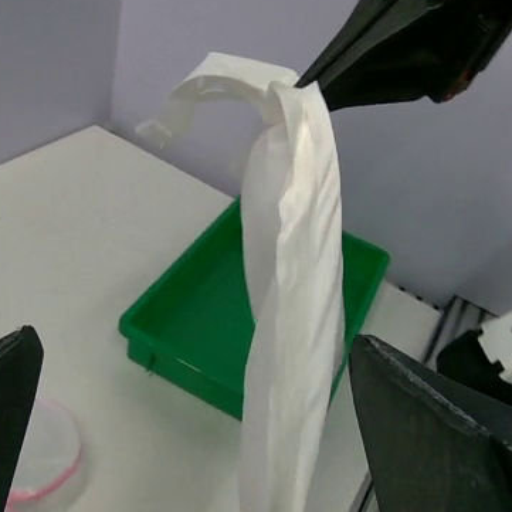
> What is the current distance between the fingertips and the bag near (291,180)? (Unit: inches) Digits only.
4.9
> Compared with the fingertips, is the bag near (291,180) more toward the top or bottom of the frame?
top
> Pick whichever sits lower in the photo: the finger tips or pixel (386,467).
pixel (386,467)
